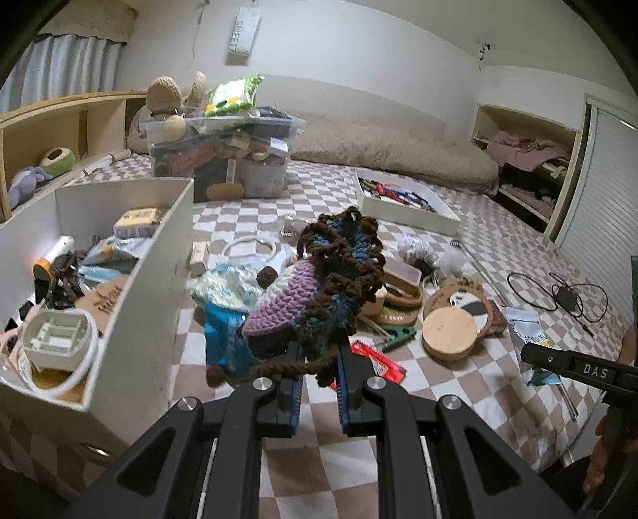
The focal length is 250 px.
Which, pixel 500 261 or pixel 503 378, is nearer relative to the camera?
pixel 503 378

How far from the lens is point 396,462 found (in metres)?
0.044

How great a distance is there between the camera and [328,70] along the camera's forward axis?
95.6 centimetres

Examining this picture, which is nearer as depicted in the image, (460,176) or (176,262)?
(176,262)

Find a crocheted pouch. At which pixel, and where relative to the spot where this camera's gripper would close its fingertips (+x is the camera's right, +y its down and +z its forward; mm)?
[314, 291], offset (0, -28, -29)

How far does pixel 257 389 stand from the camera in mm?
75

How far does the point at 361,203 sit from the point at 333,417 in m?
0.498

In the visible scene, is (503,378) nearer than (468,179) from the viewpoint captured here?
Yes

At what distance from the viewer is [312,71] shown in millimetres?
952

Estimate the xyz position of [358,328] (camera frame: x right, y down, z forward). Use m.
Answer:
(0.046, 0.060, 0.263)

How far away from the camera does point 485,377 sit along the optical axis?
215 mm

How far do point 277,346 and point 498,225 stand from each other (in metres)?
1.015

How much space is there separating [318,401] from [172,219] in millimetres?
202

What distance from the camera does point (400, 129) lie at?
105.4 cm

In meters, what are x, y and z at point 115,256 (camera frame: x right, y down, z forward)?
(-0.212, -0.018, 0.194)

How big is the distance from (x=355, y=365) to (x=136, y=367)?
11.8 cm

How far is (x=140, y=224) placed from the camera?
241 millimetres

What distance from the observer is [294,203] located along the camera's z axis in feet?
1.798
